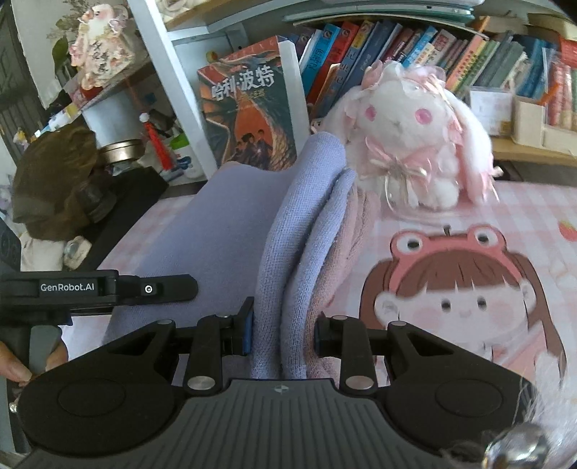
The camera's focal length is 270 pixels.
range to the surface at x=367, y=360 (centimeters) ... 6.6
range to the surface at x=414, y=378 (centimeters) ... 5.4
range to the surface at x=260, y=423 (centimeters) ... 4.5
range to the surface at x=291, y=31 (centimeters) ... 34.3
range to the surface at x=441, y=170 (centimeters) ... 25.9
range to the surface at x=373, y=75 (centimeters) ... 25.0
